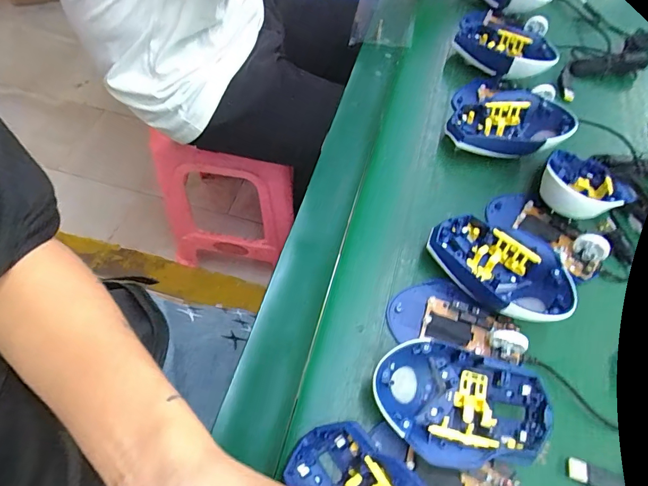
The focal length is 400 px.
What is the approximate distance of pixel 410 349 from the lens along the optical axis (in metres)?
0.29

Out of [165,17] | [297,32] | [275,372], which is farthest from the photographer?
[297,32]

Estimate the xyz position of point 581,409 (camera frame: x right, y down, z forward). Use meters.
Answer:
(0.196, 0.127, 0.309)

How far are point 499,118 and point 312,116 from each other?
0.35m

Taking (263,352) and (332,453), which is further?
(263,352)

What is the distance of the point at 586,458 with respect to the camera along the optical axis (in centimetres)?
29.1

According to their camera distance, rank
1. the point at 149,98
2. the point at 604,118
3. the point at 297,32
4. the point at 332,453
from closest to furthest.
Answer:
the point at 332,453, the point at 604,118, the point at 149,98, the point at 297,32

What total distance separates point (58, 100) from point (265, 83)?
1.09 meters

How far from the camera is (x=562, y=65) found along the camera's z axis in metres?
0.49

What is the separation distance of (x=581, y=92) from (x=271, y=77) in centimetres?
46.0

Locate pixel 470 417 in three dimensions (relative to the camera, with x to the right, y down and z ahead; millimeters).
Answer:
(101, 121, 280)

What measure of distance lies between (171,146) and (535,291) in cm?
69.1

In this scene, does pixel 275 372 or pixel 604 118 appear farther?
pixel 604 118

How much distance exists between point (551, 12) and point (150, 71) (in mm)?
580

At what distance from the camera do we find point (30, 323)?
248mm

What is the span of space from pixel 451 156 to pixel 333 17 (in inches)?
21.93

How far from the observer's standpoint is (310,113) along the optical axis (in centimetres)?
70.3

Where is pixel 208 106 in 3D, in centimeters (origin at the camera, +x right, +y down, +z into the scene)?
(-19.2, -22.6, 67.2)

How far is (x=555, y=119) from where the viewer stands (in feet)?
1.35

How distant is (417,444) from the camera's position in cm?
26.4

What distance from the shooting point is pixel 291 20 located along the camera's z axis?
902mm

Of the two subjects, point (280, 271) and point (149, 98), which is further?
point (149, 98)

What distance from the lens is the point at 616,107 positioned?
47.3 cm
